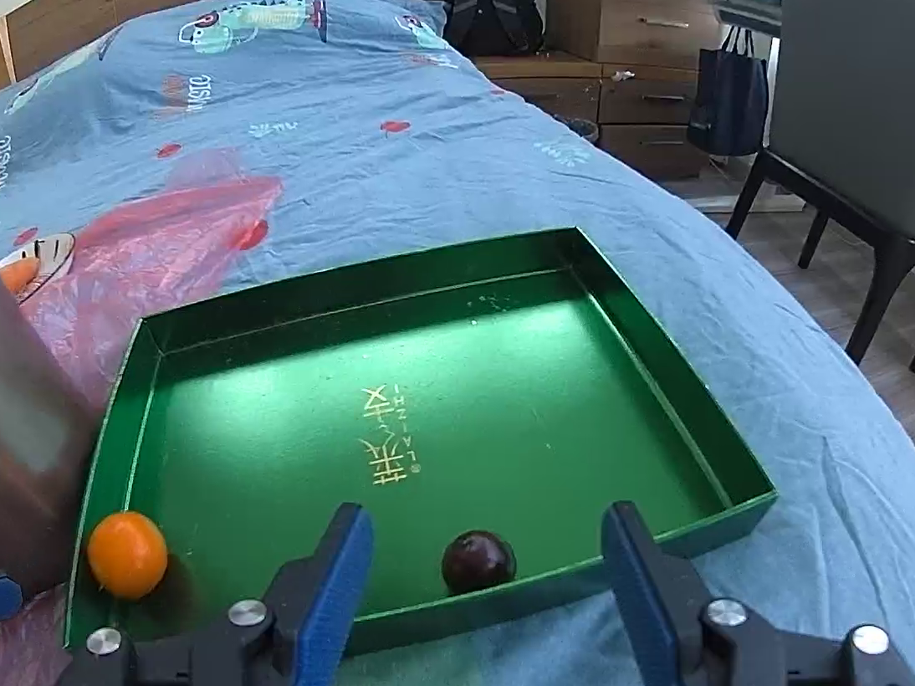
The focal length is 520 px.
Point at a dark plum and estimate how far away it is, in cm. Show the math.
Position in the image: (478, 560)
Opposite edges: (441, 570), (512, 550)
Span in the image = √((512 - 441)² + (570 - 550)²) = 74 px
Real span ≈ 2.7 cm
Distance from the camera = focal length · real span / span in the image = 520 · 2.7 / 74 = 19.0 cm
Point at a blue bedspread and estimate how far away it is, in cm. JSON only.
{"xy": [351, 94], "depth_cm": 75.8}
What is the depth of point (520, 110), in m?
0.70
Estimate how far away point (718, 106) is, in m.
1.24
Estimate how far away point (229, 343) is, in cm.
30.3
